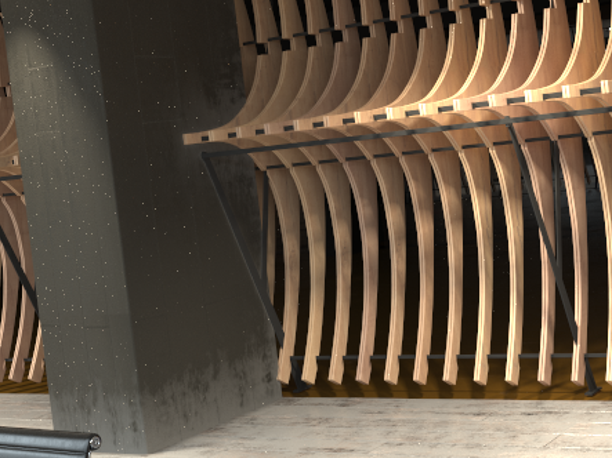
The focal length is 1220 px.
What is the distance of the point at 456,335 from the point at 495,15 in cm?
171

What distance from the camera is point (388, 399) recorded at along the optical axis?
6.68 metres

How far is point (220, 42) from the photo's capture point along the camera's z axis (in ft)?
22.4

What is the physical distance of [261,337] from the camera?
7.00 meters

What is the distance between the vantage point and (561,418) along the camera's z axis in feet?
18.9

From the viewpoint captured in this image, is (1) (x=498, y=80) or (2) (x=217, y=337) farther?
(2) (x=217, y=337)

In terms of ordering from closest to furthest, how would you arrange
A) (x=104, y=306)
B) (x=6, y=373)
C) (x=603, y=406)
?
(x=603, y=406) < (x=104, y=306) < (x=6, y=373)

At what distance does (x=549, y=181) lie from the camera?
20.7 feet

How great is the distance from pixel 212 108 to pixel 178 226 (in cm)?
71

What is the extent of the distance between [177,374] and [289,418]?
638 mm

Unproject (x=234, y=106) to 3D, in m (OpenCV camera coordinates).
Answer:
(-0.40, -0.69, 6.90)

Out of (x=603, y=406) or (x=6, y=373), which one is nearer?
(x=603, y=406)

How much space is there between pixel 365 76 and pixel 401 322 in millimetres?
1367

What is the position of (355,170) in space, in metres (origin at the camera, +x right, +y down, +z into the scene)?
(0.28, -0.33, 6.83)

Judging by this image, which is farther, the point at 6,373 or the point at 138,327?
the point at 6,373

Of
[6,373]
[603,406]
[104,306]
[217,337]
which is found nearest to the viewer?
[603,406]

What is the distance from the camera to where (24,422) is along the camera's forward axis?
7.43 meters

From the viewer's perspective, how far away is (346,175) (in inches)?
279

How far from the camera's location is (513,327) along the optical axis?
20.7 feet

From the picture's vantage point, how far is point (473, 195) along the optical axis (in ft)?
21.1

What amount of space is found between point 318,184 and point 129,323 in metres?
1.54

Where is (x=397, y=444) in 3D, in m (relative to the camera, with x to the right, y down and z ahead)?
(0.42, 0.99, 5.72)

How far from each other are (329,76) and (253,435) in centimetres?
206
